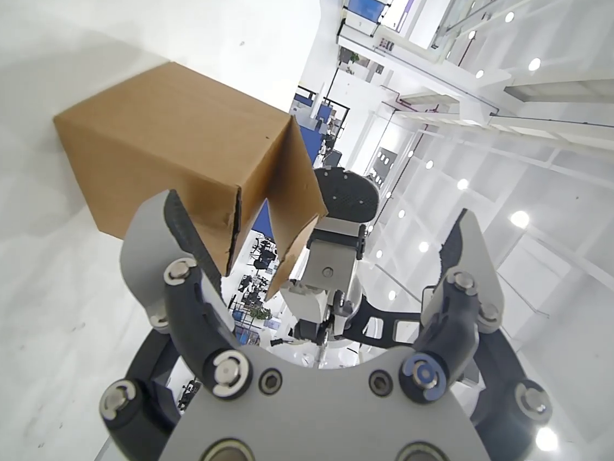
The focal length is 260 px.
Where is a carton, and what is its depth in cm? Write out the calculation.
Location: (165, 152)
Edge pixels: (60, 113), (311, 223)
Apparent size = sqrt((311 - 60)^2 + (223 - 113)^2) = 274 px
Real size: about 11.5 cm
Depth = focal length * real size / apparent size = 260 * 11.5 / 274 = 10.9 cm
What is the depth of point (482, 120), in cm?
769.4
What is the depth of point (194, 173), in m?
0.105
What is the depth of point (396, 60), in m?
7.151
